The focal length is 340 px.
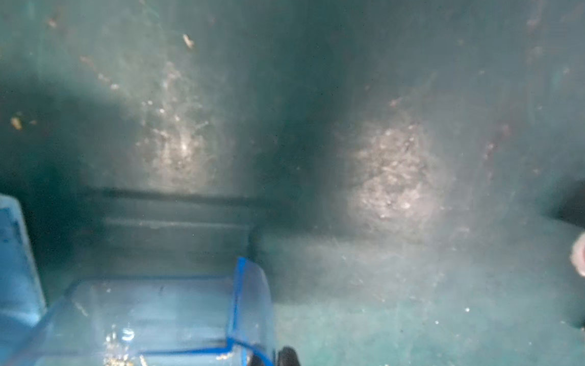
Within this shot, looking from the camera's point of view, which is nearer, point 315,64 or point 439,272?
point 315,64

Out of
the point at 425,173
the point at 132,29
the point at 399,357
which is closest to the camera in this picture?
the point at 132,29

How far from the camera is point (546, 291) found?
0.117m

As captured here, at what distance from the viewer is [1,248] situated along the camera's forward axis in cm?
8.7

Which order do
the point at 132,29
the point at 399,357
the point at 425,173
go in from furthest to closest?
the point at 399,357 → the point at 425,173 → the point at 132,29

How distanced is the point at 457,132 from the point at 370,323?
0.213 feet

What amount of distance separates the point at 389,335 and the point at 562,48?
0.297 feet

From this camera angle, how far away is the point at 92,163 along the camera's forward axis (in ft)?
0.285

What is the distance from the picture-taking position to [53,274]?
0.102 meters

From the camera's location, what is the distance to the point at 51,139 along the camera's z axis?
0.083 meters

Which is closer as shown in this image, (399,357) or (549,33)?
(549,33)

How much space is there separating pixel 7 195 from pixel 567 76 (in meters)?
0.146

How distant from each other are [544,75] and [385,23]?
4.0cm

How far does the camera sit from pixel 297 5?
0.244ft

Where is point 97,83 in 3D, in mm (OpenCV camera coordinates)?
(-47, -22, 78)

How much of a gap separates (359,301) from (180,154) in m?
0.072

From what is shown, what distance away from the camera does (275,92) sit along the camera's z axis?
0.082m

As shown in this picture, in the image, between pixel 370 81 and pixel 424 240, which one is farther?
pixel 424 240

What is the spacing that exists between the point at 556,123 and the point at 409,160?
3.6 centimetres

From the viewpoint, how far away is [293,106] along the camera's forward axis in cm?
8.4

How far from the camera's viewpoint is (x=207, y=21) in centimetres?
7.5

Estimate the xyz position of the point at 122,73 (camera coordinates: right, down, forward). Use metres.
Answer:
(-0.041, -0.024, 0.078)

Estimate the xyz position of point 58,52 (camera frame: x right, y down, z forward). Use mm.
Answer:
(-54, -28, 74)
